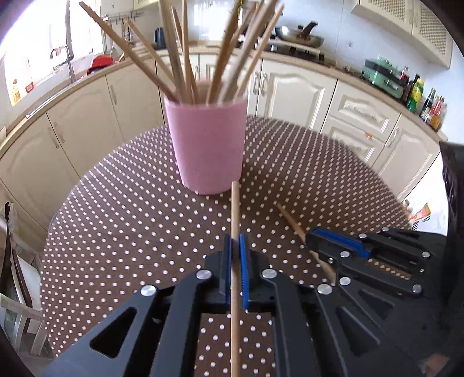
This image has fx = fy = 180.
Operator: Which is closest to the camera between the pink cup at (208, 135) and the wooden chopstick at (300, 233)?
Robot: pink cup
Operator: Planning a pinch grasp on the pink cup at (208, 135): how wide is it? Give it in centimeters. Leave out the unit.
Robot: 7.2
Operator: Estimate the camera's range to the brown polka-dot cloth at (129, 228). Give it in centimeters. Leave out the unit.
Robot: 17.6
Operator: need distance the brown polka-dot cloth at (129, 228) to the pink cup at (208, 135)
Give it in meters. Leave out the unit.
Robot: 0.134
